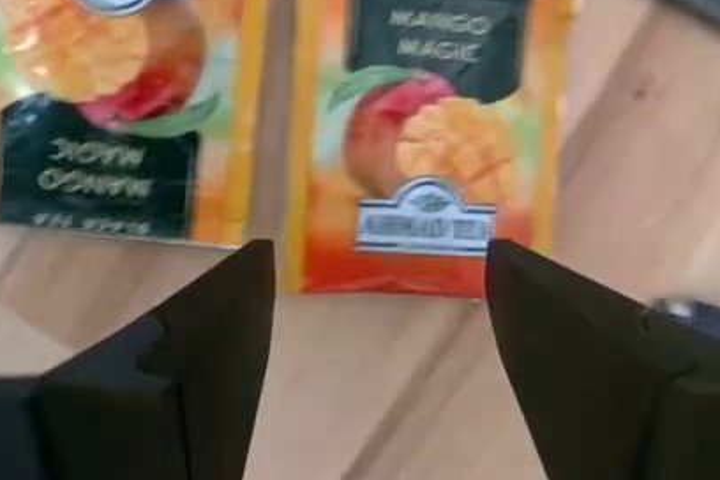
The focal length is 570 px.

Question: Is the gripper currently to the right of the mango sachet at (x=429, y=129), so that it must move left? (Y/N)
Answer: N

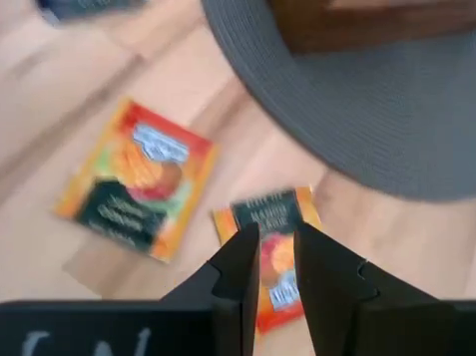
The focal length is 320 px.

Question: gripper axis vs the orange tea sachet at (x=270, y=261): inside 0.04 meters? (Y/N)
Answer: N

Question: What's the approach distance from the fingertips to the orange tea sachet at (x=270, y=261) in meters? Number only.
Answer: 0.068

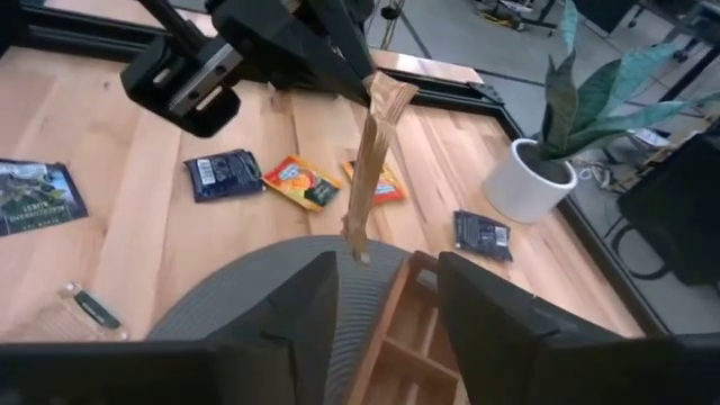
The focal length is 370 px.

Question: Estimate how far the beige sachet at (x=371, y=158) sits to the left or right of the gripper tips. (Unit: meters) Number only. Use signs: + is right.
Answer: -0.005

